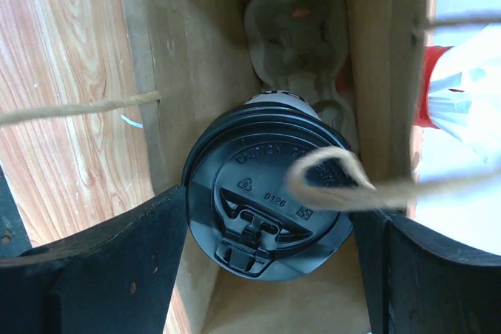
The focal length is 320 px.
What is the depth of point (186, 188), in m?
0.14
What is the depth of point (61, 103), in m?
0.27
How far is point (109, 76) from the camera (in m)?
0.29
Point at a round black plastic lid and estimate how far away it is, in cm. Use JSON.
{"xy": [271, 239], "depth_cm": 14.6}
